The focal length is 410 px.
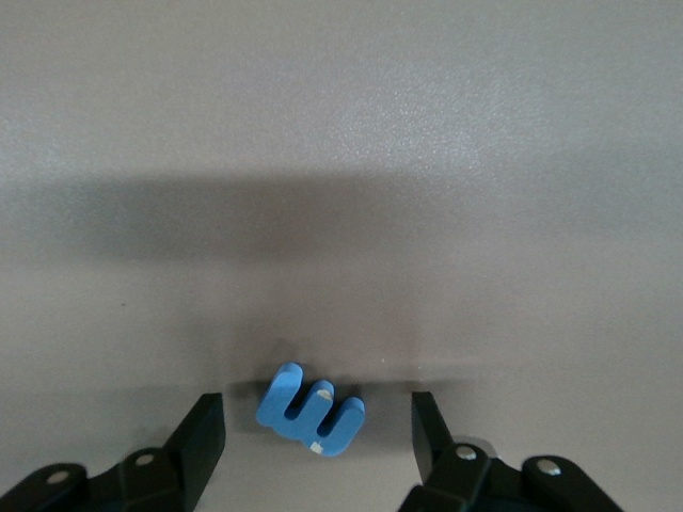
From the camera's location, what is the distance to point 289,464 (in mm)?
159

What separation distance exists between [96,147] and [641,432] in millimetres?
223

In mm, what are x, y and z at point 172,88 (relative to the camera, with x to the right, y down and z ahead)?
(-55, -55, 132)

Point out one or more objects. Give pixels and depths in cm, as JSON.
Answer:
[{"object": "blue comb-shaped letter", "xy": [312, 410], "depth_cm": 14.8}]

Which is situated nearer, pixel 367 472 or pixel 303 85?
pixel 303 85

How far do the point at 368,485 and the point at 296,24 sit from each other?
0.551 ft

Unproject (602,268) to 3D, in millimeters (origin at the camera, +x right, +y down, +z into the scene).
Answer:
(91, 4, 144)

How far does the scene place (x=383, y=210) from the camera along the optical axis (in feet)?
0.460

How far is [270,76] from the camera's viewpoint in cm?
13.1

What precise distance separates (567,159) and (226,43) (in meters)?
0.117

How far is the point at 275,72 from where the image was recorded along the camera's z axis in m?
0.131

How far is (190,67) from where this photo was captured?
13.1 cm

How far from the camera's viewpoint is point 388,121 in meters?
0.134

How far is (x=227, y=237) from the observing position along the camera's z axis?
14.2 centimetres

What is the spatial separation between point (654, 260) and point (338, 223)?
0.111 metres

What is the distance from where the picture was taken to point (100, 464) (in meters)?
0.159

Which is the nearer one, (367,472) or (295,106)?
(295,106)

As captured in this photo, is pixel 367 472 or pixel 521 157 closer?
pixel 521 157
